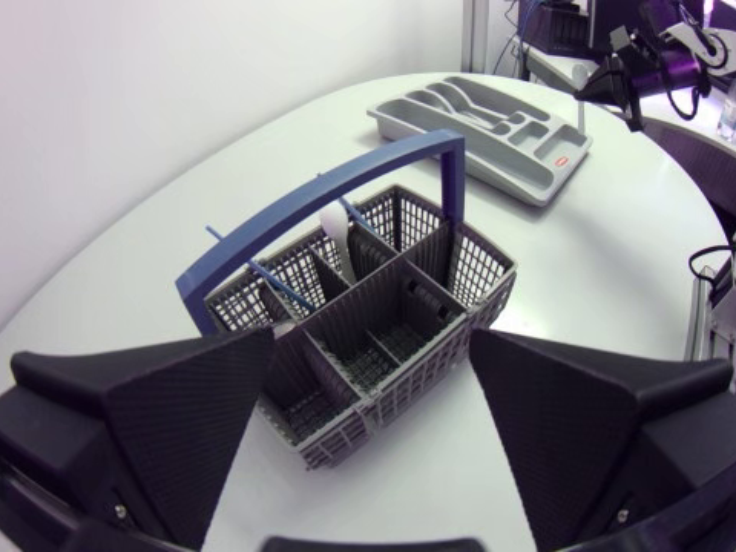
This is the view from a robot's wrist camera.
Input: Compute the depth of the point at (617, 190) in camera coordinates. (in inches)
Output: The point at (617, 190) sits 19.0 in from the camera.
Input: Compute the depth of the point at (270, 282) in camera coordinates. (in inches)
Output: The point at (270, 282) sits 11.1 in from the camera.
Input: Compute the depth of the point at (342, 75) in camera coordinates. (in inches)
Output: The point at (342, 75) sits 32.3 in from the camera.
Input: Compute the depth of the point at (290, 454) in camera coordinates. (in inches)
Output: The point at (290, 454) sits 11.5 in from the camera.
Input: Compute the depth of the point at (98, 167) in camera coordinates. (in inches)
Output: The point at (98, 167) sits 18.7 in from the camera.
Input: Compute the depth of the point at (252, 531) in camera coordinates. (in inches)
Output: The point at (252, 531) sits 9.5 in from the camera.
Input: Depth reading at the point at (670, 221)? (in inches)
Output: Seen from the camera, the point at (670, 221) lies at a depth of 16.8 in.
